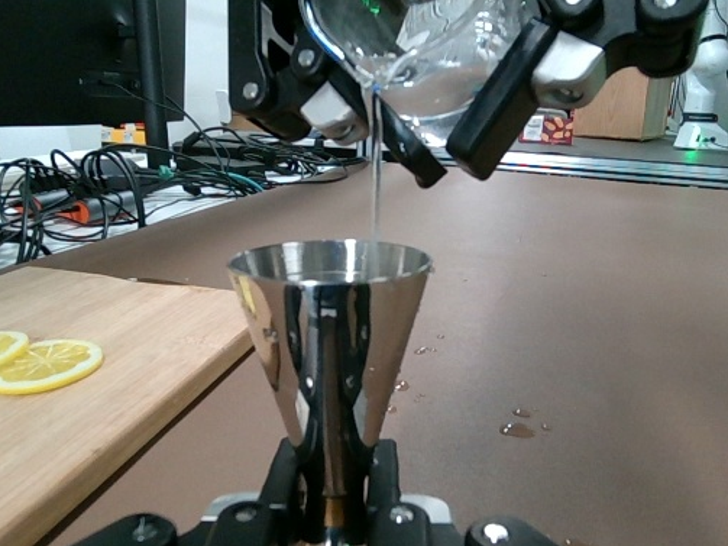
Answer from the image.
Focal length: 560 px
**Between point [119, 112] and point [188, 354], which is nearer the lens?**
point [188, 354]

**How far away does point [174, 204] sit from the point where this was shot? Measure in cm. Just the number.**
85.9

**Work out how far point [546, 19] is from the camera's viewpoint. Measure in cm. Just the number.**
17.6

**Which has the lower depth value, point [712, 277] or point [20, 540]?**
point [20, 540]

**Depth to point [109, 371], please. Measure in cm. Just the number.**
31.3

